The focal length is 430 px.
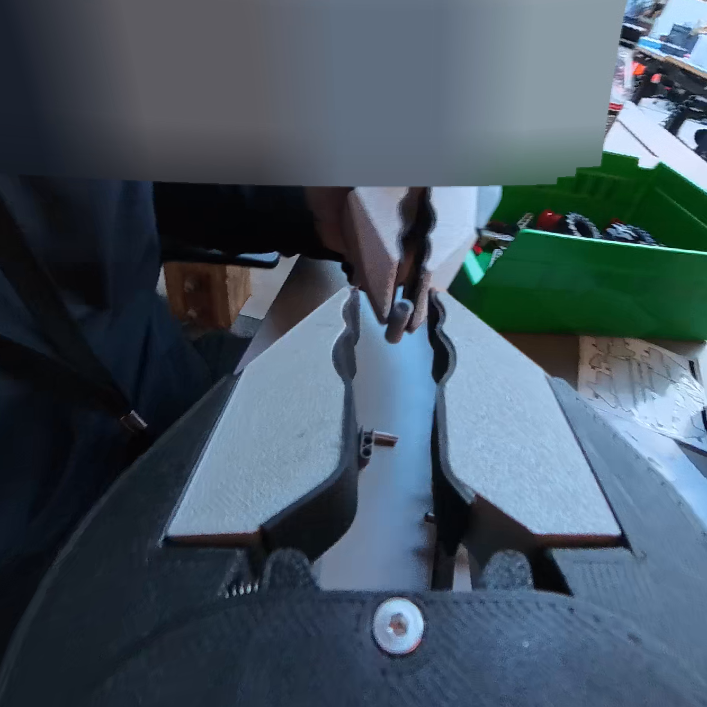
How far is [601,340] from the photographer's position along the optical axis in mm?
366

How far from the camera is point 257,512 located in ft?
0.227

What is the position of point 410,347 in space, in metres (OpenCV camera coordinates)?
(0.046, -0.006, 0.323)

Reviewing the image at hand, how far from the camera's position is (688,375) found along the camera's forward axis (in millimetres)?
351

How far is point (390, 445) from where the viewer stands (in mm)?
261

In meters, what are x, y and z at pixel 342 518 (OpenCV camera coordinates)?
(-0.001, 0.028, 0.076)

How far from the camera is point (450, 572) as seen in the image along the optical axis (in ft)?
0.685

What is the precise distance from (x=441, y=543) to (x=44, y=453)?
20.7cm

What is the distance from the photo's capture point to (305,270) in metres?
0.367

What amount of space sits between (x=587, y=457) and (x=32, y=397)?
252 mm

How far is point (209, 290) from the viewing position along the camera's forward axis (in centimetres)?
124.7

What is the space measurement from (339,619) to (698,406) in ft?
1.298

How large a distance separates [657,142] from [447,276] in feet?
3.853

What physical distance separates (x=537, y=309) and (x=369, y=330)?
0.449 feet

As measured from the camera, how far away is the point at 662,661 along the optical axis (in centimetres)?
4.6

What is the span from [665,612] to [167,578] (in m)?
0.066

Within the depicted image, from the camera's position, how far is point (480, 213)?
20.1 cm

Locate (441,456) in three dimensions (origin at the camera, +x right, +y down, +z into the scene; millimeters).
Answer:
(16, 18, 76)
